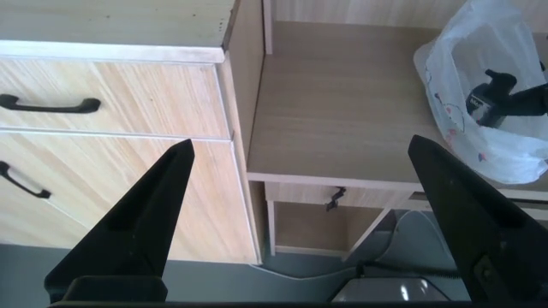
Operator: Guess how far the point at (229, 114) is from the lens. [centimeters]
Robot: It's roughly 37.6 centimeters from the lens.
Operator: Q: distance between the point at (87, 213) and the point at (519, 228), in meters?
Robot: Close to 0.806 meters.
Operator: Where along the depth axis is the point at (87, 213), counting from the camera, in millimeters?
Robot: The camera is 693 millimeters from the point at (87, 213).
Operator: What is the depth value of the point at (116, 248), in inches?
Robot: About 3.1 inches from the camera.
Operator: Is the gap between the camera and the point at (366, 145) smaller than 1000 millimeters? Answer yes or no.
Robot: yes
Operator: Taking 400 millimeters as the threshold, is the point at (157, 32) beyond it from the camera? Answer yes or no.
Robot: no
